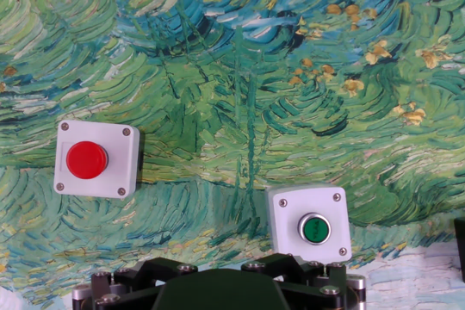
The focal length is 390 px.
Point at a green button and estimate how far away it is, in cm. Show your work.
Pixel: (315, 227)
Edge pixels: (303, 230), (328, 230)
Size in the image = 328 - 303 = 25 px
Real size: about 2.3 cm
Depth = focal length * real size / size in the image = 390 * 2.3 / 25 = 35.9 cm
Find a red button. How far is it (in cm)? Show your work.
Pixel: (87, 156)
Edge pixels: (66, 160), (107, 160)
Size in the image = 107 - 66 = 41 px
Real size: about 3.6 cm
Depth = focal length * real size / size in the image = 390 * 3.6 / 41 = 34.2 cm
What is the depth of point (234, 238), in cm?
45.0
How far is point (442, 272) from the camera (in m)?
0.454
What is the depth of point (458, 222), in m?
0.447
